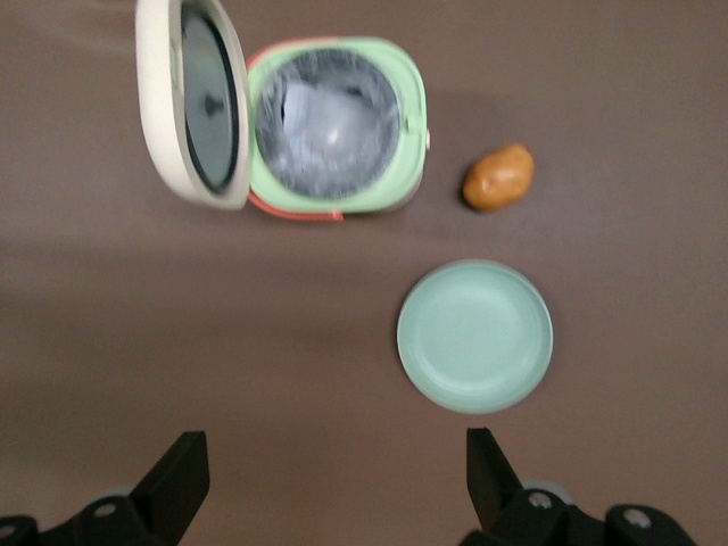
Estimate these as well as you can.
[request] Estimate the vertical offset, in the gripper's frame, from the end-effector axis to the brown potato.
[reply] Up by 12.1 centimetres
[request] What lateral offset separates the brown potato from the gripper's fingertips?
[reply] Right by 16.3 centimetres
